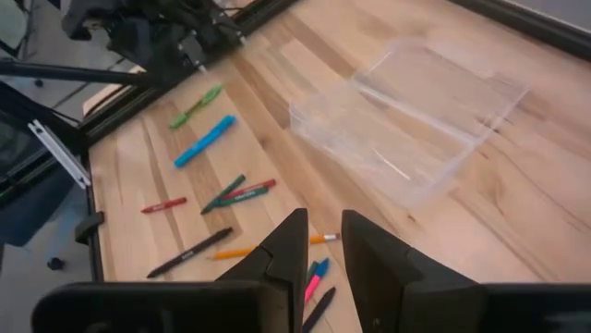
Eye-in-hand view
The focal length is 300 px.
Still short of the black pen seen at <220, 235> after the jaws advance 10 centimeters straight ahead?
yes
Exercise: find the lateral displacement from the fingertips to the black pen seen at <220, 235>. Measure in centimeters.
left by 11.9 centimeters
